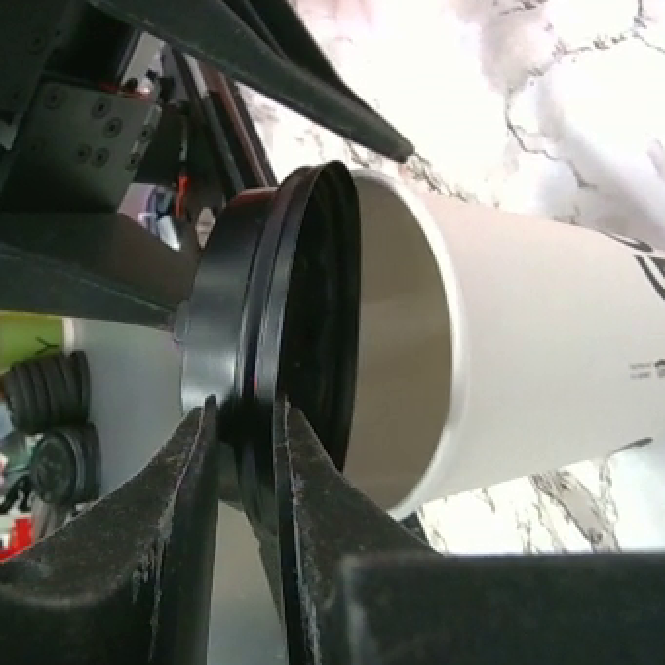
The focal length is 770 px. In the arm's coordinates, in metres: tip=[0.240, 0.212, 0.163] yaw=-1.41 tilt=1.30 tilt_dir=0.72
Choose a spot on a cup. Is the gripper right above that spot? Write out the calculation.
Cup: pixel (531, 344)
Going straight down, the gripper lands at: (355, 421)
Gap right in the image ≈ 0.017 m
Gap up in the image ≈ 0.016 m
Image right, in the arm's axes = (cos(yaw), sin(yaw)) = (cos(-1.41), sin(-1.41)) = (0.160, -0.987)
Image up, in the arm's axes = (-sin(yaw), cos(yaw)) = (0.987, 0.160)
Move = gap right · image right + gap up · image up = 0.017 · (0.160, -0.987) + 0.016 · (0.987, 0.160) = (0.019, -0.014) m
New position = tip + move = (0.240, 0.212) + (0.019, -0.014) = (0.259, 0.198) m
Distance to move = √(0.019² + (-0.014)²) = 0.024 m
Lined up (within 0.02 m)? 0.024 ≥ 0.02, so no
